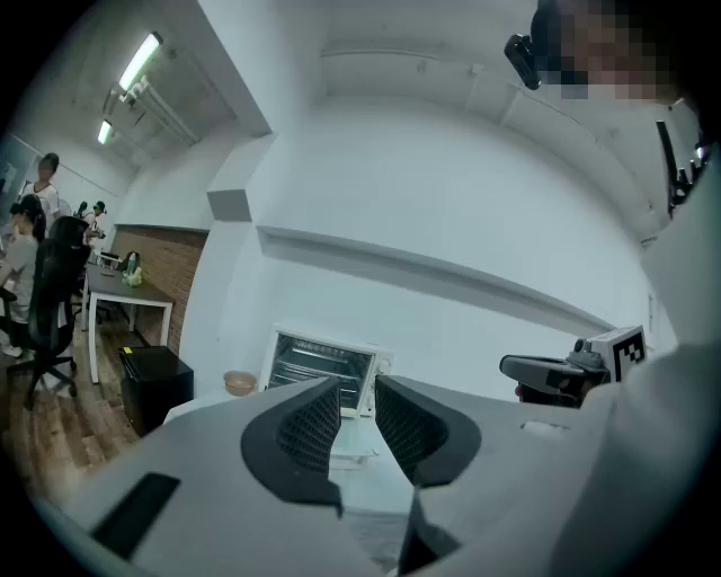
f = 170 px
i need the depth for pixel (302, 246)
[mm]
roughly 1049mm
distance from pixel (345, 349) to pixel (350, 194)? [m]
roughly 0.833m
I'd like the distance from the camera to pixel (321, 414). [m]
roughly 0.081m
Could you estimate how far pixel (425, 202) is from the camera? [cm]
roughly 85.8cm
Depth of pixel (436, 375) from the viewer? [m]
roughly 0.842m
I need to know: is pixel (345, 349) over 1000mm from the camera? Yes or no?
no
